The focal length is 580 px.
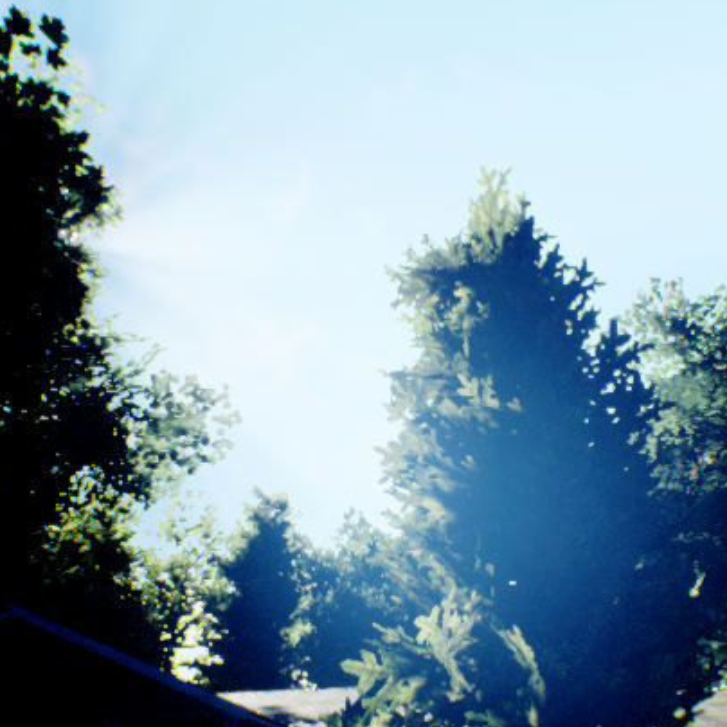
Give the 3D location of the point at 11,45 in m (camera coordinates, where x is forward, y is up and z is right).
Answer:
(18.79, 9.19, -10.31)

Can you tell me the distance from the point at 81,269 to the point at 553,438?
1329 inches

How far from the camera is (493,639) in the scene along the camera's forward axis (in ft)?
19.6

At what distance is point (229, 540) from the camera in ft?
139

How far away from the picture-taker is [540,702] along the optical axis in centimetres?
487

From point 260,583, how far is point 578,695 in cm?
3898

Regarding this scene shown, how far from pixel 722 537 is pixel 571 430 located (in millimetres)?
26305

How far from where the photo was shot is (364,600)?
57217 mm

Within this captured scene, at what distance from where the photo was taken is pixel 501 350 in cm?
946

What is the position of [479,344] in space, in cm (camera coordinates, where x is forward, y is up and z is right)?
(979, 27, 199)

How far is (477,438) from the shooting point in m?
7.78

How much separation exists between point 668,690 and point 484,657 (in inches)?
86.7

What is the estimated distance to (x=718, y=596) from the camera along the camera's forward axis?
25.4 m

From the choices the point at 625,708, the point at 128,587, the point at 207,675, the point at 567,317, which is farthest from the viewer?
the point at 128,587

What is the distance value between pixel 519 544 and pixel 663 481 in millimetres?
24400

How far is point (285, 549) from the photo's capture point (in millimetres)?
43407

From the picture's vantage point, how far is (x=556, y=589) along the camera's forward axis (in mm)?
7053

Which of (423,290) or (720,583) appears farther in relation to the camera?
(720,583)

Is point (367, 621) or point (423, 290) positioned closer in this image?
point (423, 290)

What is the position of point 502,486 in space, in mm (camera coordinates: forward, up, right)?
(6951, -1550, 1744)

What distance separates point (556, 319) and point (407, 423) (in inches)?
159

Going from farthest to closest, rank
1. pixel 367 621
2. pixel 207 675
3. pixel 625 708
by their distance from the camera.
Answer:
1. pixel 367 621
2. pixel 207 675
3. pixel 625 708

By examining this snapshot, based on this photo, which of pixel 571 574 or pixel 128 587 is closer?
pixel 571 574
